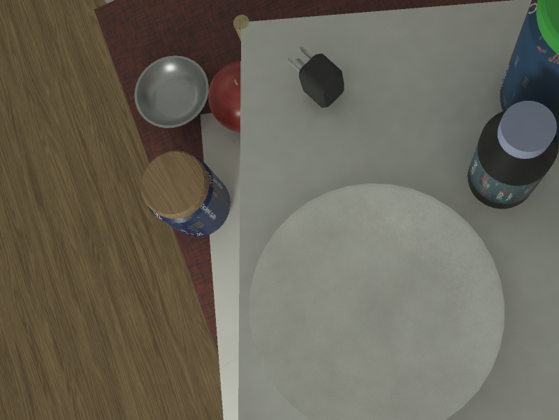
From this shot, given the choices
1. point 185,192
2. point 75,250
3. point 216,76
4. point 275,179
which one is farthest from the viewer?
point 75,250

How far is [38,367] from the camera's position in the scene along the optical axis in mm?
1740

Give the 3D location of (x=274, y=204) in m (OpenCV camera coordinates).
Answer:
(-0.003, -0.004, 0.522)

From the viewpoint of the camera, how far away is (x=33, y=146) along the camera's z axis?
1.875 m

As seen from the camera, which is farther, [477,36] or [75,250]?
[75,250]

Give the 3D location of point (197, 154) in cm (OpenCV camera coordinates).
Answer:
(-9.9, -6.7, 86.0)

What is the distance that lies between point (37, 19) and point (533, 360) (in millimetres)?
1814

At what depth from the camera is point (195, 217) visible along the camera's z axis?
75.1cm

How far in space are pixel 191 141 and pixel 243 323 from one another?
0.401m

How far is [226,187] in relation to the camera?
83.4cm

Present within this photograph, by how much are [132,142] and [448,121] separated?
1.413 meters

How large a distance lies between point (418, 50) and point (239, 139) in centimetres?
36.0

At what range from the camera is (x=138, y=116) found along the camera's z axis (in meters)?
0.883

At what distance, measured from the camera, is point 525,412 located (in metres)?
0.465

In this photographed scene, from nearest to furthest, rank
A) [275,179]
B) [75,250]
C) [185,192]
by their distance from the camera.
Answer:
[275,179]
[185,192]
[75,250]

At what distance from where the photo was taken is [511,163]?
0.416m

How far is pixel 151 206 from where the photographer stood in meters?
0.740

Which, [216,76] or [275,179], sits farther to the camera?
[216,76]

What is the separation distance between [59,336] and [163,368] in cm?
27.8

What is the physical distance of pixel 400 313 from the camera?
1.598 feet

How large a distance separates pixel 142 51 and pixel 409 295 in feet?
1.813

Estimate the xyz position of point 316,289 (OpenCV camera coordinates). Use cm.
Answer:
(2.6, 5.5, 50.0)
